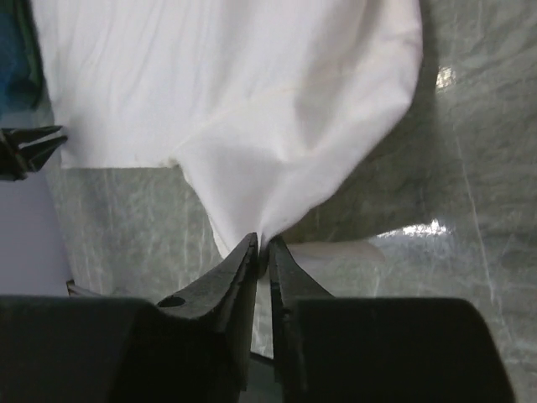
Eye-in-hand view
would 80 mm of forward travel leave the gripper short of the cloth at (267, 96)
Yes
